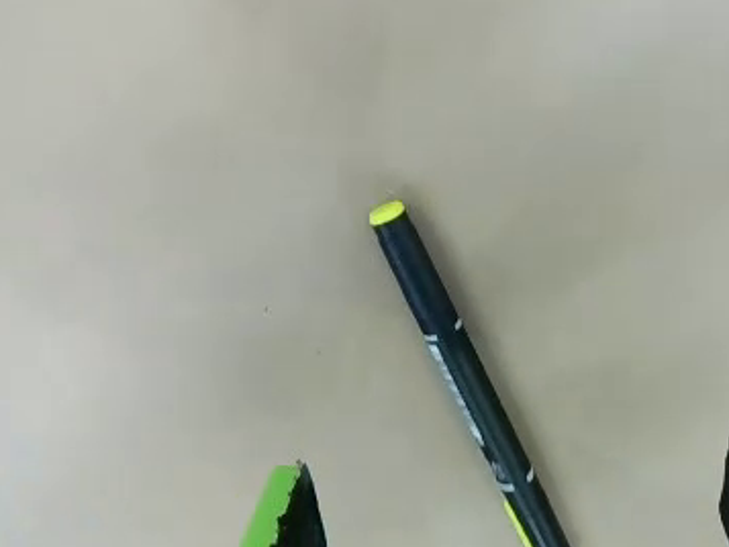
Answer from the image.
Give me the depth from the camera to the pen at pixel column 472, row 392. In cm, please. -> 19.1 centimetres
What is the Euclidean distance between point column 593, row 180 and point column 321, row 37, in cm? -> 7.4 centimetres
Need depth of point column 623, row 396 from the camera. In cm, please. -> 19.4 centimetres
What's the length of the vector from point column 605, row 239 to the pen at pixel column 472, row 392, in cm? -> 5.3 centimetres
